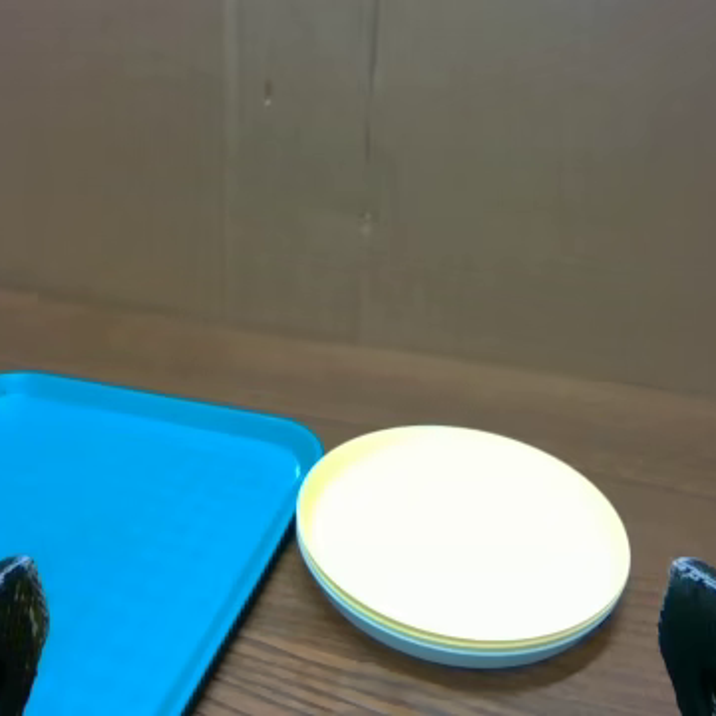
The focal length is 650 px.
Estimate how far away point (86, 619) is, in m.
0.32
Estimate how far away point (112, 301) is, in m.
0.74
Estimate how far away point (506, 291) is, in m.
0.60
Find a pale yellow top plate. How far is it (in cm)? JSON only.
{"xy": [460, 530], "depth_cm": 38.7}
